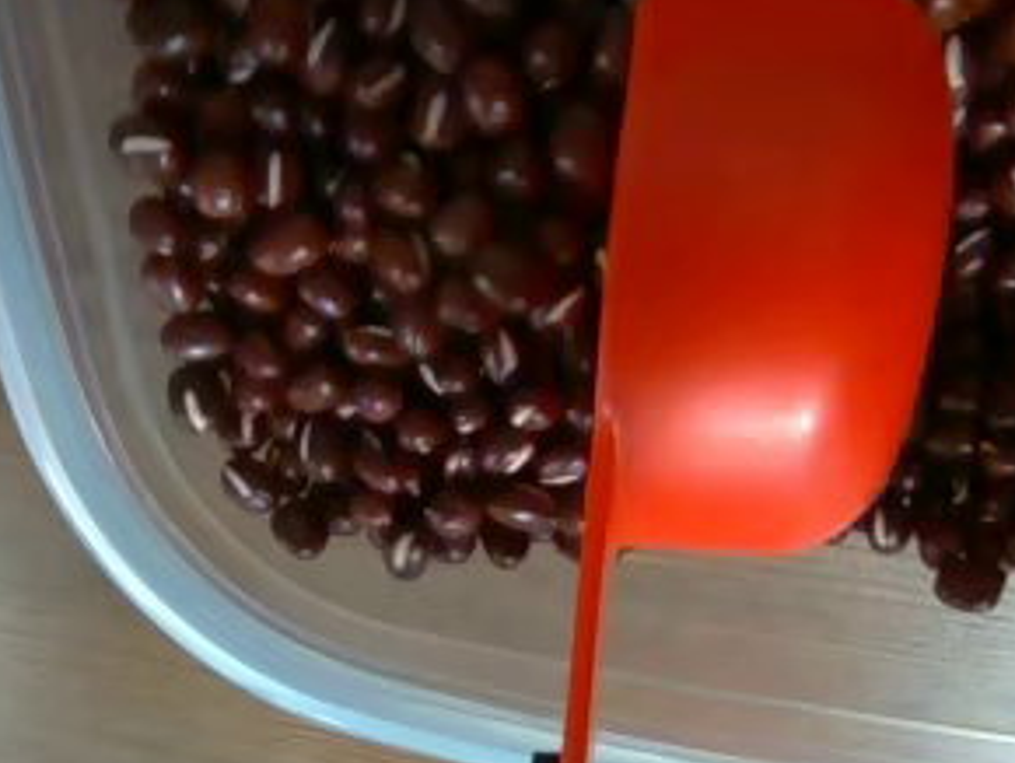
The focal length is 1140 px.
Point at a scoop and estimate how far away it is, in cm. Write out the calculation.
Pixel: (789, 120)
Edges: (596, 409), (898, 447)
Apparent size = √((898 − 596)² + (447 − 409)²) = 304 px
Physical size ≈ 2.6 cm
Depth = focal length × physical size / apparent size = 1140 × 2.6 / 304 = 9.8 cm
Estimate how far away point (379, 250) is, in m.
0.114
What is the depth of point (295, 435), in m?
0.128
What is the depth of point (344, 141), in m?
0.111
